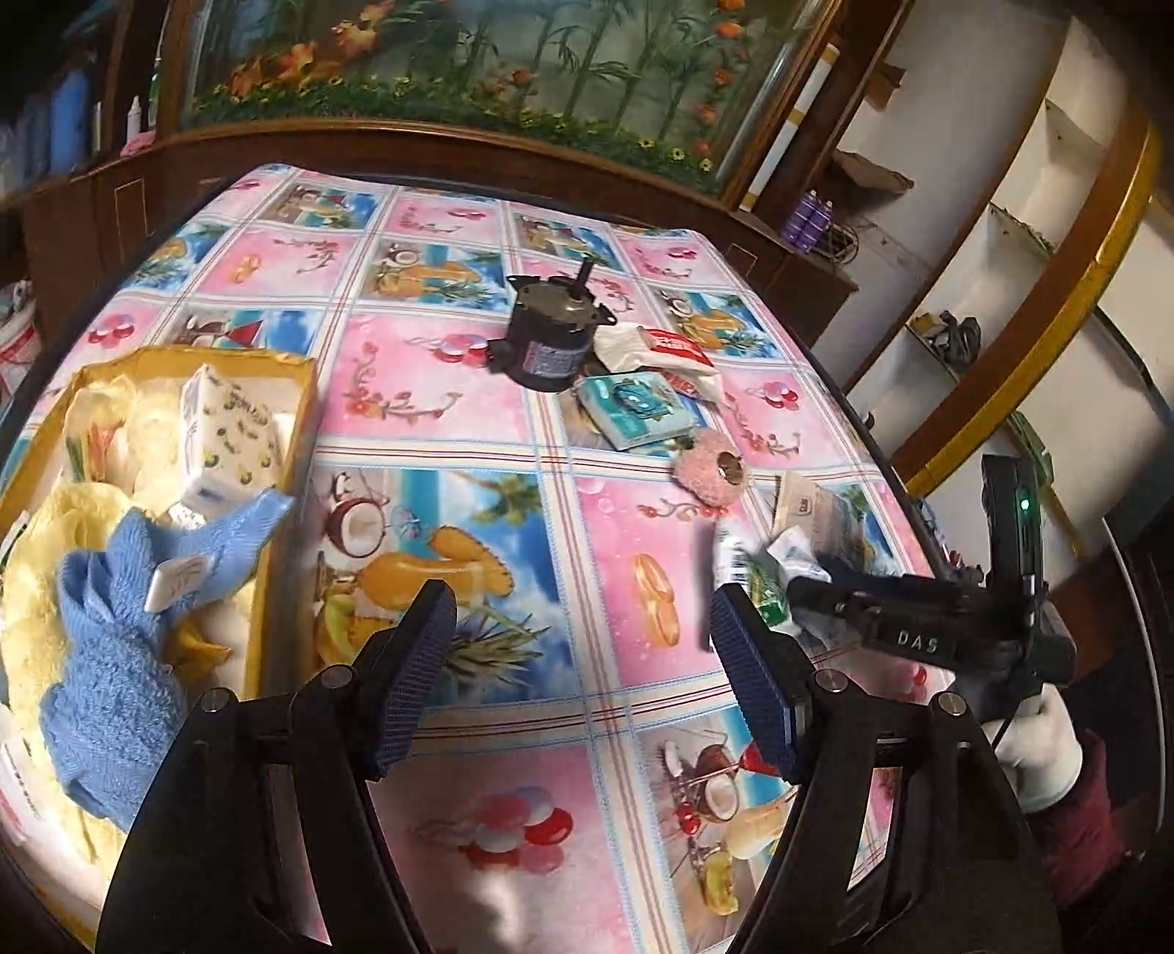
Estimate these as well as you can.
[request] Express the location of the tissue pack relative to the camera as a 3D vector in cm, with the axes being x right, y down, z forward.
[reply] (3.6, -5.3, 29.8)
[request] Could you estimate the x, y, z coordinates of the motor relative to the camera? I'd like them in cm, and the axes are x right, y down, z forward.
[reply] (-2.0, -8.7, 26.1)
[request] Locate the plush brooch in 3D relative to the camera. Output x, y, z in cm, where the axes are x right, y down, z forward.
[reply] (7.9, -0.8, 27.2)
